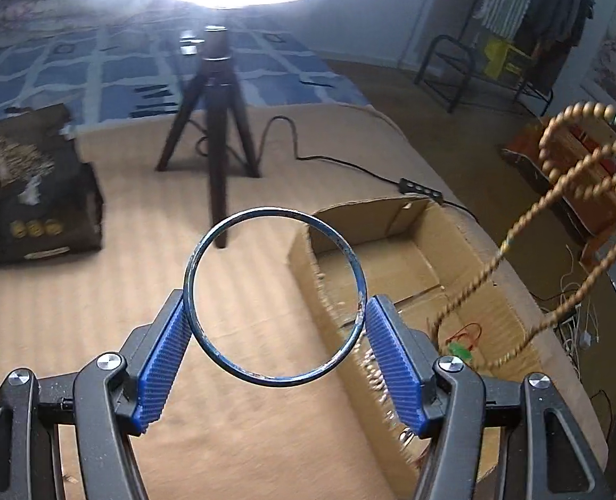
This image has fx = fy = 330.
> does the surface at (142,205) sit further than 20 centimetres away from the lens
(Y/N)
Y
> The surface at (32,9) vs the surface at (387,208), which is nearer the lens?
the surface at (387,208)
> What's the depth of the surface at (457,82) in this frame? Roughly is fine. Write numbers in words.
two hundred one centimetres
> Ranking the surface at (147,333) and the surface at (364,59) by distance from the camera, which comes out farther?
the surface at (364,59)
> The surface at (147,333) to the surface at (32,9), how far? Roughly is fine. Write numbers in words.
one hundred two centimetres
